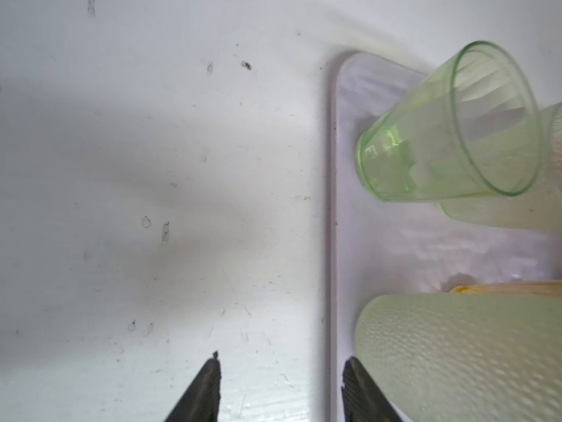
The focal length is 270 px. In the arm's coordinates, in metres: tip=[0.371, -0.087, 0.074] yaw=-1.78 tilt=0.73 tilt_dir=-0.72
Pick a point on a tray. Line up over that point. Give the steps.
Tray: at (398, 249)
Where the gripper would land: (235, 332)
Gap right in the picture: about 0.122 m
Gap up in the picture: about 0.045 m
Picture right, in the arm's axes = (cos(yaw), sin(yaw)) = (cos(-1.78), sin(-1.78)) = (-0.208, -0.978)
Picture up, in the arm's axes = (-sin(yaw), cos(yaw)) = (0.978, -0.208)
Move = gap right * picture right + gap up * picture up = 0.122 * (-0.208, -0.978) + 0.045 * (0.978, -0.208) = (0.019, -0.129) m
New position = tip + move = (0.371, -0.087) + (0.019, -0.129) = (0.390, -0.216) m
Distance to move = sqrt(0.019^2 + (-0.129)^2) = 0.130 m
Already lined up (within 0.02 m)? 0.130 >= 0.02, so no
